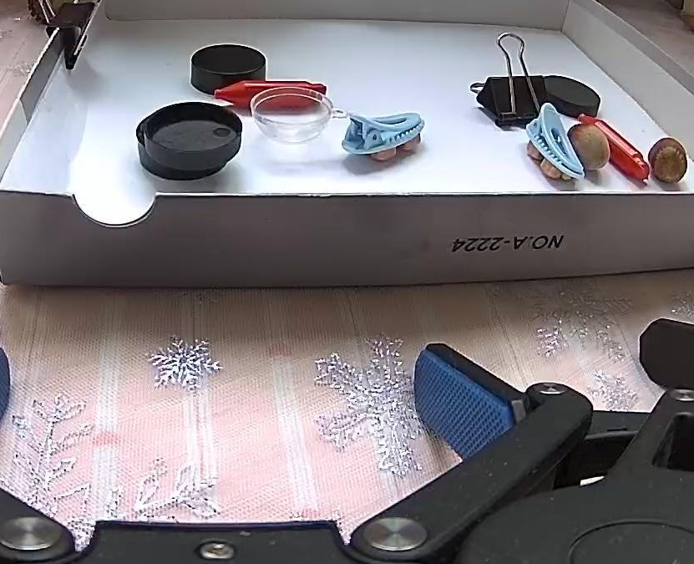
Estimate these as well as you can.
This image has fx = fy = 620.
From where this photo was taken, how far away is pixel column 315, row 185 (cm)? 21.7
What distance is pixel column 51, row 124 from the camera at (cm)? 19.9
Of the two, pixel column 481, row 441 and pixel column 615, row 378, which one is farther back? pixel column 615, row 378
